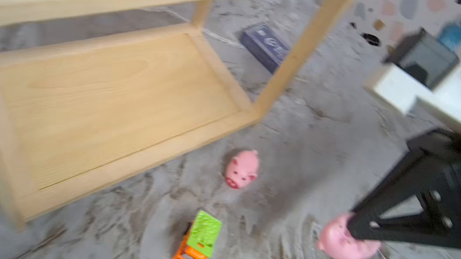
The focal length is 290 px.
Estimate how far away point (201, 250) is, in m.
0.270
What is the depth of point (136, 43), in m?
0.390
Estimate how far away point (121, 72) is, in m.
0.360
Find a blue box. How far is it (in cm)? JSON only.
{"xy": [258, 38], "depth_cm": 48.2}
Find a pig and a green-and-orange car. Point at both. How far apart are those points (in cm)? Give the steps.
Pig: at (240, 172), depth ≈ 33.5 cm
Green-and-orange car: at (194, 252), depth ≈ 27.0 cm
Difference in the image plane ≈ 8.3 cm
Depth difference = 33.5 − 27.0 = 6.5 cm
Straight-line distance = √(difference in the image plane² + depth difference²) = √(8.3² + 6.5²) = 10.5 cm
